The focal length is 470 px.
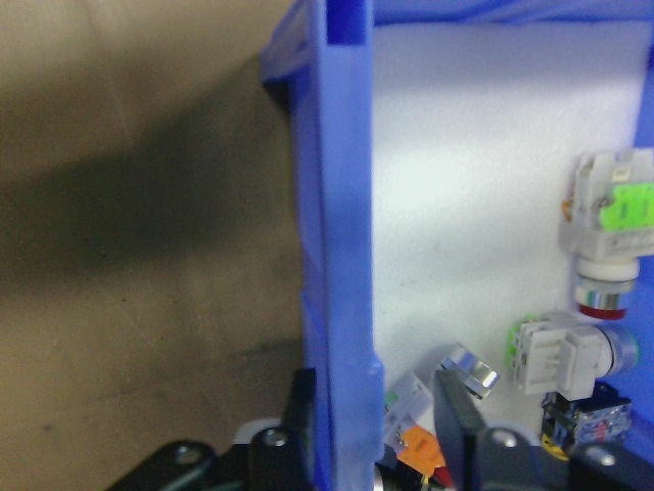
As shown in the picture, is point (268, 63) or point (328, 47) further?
point (268, 63)

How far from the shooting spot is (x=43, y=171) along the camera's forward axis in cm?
21.6

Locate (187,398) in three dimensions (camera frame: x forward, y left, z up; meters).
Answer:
(0.265, 0.080, -0.085)

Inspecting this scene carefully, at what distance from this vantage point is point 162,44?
0.212 meters

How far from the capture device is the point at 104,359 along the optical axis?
248 millimetres

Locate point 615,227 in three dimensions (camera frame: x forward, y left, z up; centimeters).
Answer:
(23.7, -14.3, 0.9)

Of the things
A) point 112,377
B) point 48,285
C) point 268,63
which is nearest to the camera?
point 268,63

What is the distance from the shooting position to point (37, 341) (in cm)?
23.8

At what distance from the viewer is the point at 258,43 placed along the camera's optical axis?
220mm

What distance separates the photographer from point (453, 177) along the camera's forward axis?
0.244 m

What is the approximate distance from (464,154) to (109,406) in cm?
23.1

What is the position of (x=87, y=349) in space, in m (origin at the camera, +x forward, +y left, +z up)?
(0.245, 0.126, -0.053)

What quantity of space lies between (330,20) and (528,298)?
0.224 m

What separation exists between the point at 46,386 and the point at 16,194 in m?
0.101

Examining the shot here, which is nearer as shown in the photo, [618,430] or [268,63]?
[268,63]

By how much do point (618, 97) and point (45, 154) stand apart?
0.945 feet

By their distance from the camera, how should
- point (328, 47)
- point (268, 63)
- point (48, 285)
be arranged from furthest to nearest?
point (48, 285), point (268, 63), point (328, 47)

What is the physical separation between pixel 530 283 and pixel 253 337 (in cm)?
16.0

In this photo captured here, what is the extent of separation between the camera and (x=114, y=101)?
21.4 centimetres

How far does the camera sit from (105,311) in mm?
241

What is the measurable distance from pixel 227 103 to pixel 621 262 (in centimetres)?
21.6

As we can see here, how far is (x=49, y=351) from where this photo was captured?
0.789 feet

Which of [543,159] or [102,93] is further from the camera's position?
[543,159]
